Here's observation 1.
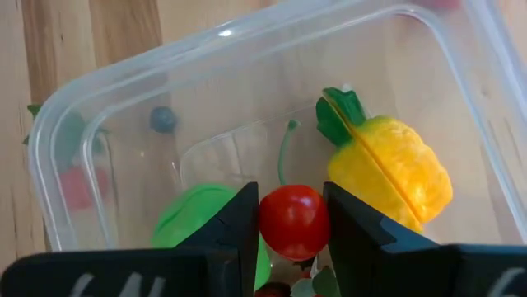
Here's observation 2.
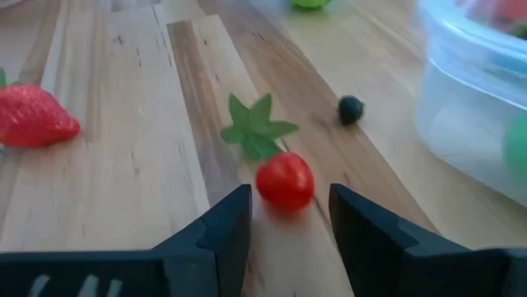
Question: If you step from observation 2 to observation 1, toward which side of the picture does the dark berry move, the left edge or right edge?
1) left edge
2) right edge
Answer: 1

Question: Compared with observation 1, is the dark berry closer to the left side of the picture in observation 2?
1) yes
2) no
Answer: 2

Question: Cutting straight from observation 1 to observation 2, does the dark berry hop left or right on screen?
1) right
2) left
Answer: 1

